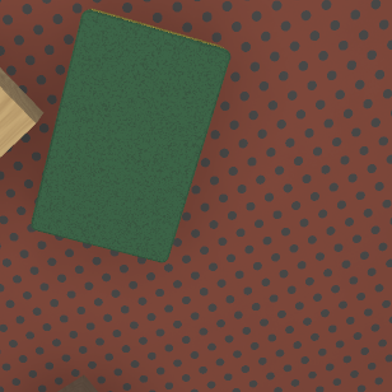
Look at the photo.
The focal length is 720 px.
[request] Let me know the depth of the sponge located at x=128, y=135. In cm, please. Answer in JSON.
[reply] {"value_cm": 32.4}
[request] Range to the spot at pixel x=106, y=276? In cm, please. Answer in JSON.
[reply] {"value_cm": 36.9}
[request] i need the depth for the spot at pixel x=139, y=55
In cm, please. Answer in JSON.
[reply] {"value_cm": 31.5}
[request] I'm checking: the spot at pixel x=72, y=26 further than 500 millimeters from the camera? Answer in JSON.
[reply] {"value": false}
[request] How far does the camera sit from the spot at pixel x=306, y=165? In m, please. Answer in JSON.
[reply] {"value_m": 0.362}
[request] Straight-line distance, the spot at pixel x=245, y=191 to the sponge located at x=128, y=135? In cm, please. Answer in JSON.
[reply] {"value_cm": 7.2}
